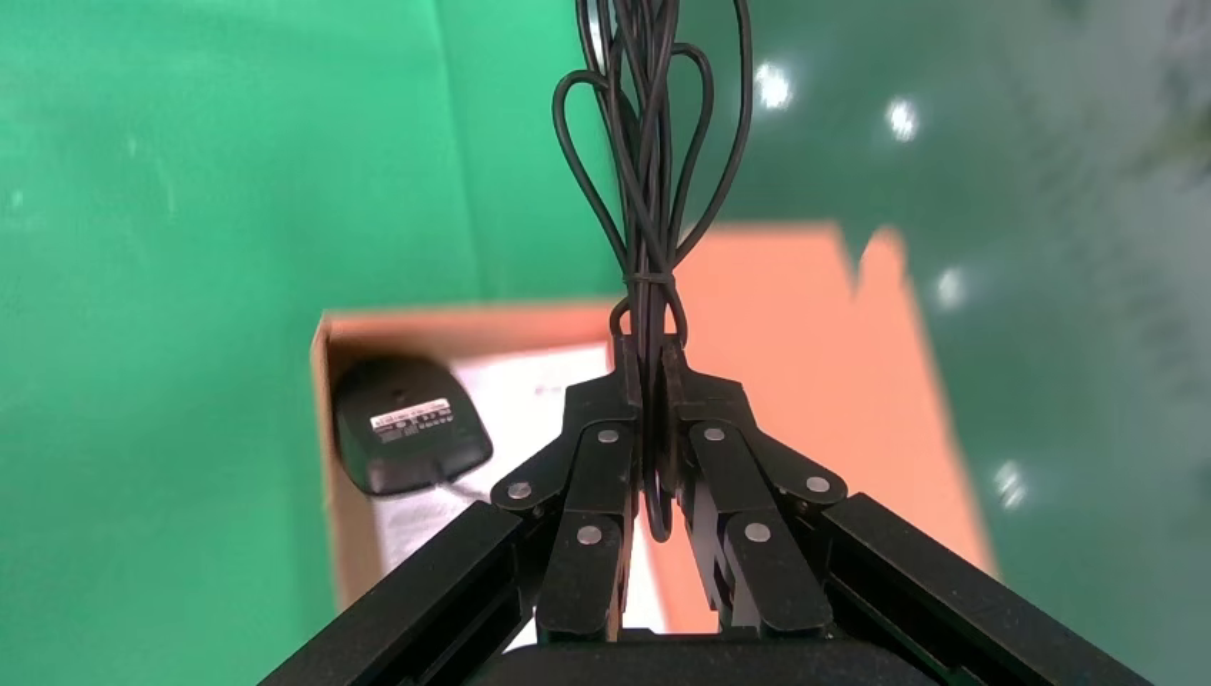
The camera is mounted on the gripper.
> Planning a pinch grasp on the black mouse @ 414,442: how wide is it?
0.061 m
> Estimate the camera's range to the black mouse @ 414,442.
0.272 m
